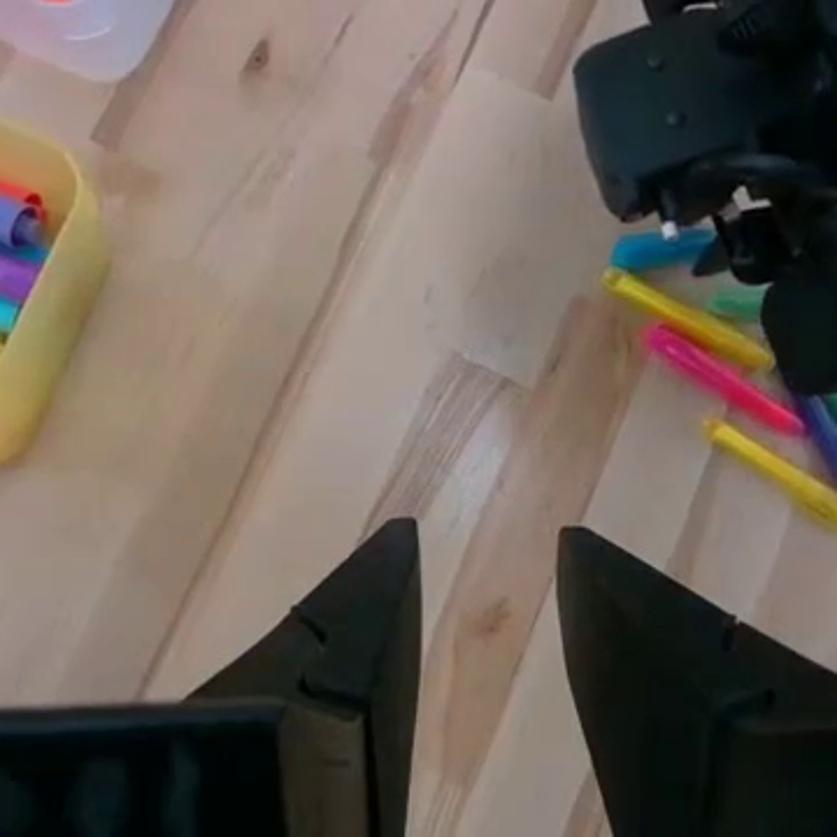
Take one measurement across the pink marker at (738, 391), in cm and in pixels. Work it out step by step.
True span ≈ 8.6 cm
Endpoints: (647, 331), (802, 434)
Apparent span = sqrt((802 - 647)^2 + (434 - 331)^2) = 186 px
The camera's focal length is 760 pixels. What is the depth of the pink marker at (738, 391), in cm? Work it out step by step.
Depth = focal length * true span / apparent span = 760 * 8.6 / 186 = 35.1 cm
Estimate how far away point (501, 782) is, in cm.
31.8
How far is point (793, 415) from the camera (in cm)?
34.6
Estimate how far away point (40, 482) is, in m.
0.305
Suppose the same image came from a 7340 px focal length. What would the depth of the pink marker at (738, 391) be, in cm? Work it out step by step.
Depth = focal length * true span / apparent span = 7340 * 8.6 / 186 = 339.4 cm
